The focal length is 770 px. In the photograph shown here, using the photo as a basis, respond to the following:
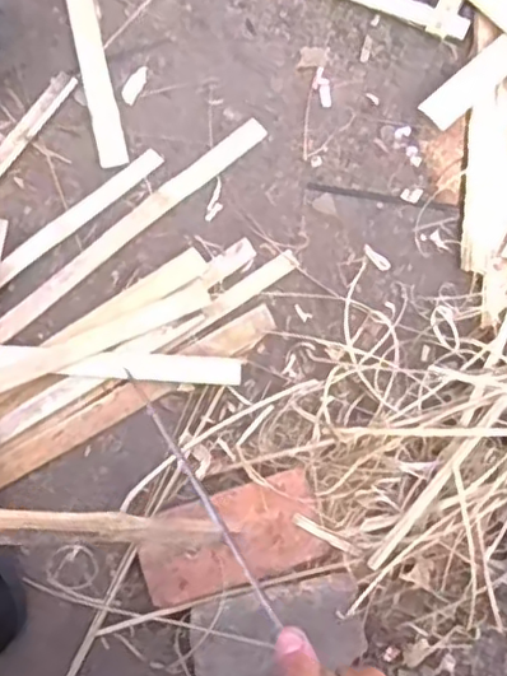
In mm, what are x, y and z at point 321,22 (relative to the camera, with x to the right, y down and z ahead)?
(80, -368, 902)

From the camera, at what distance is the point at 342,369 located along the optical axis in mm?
796

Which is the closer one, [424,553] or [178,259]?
[424,553]

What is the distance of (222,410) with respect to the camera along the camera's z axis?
0.798 metres

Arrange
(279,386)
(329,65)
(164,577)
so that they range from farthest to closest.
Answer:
(329,65) > (279,386) > (164,577)

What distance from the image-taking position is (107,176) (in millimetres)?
883

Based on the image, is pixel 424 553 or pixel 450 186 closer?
pixel 424 553

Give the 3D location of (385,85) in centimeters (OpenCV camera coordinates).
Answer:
(15.0, -28.6, 87.4)

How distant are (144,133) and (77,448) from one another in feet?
1.184

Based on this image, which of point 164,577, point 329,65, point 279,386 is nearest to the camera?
point 164,577

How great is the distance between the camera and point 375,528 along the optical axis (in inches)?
28.95

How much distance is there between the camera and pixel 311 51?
89.5cm

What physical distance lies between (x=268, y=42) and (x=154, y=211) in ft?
0.803

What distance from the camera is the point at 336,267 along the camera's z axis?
0.835 m

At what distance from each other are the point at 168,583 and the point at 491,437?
0.335m

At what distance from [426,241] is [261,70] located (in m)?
0.280

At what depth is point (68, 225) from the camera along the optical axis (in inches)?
34.15

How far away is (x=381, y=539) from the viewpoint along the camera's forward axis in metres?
0.728

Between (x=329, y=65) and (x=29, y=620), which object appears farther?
(x=329, y=65)

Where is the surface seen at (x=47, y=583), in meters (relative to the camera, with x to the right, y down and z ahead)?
(-0.197, 0.236, 0.753)

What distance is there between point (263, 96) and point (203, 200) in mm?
142

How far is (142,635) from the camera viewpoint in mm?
751

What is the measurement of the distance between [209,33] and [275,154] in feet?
0.578
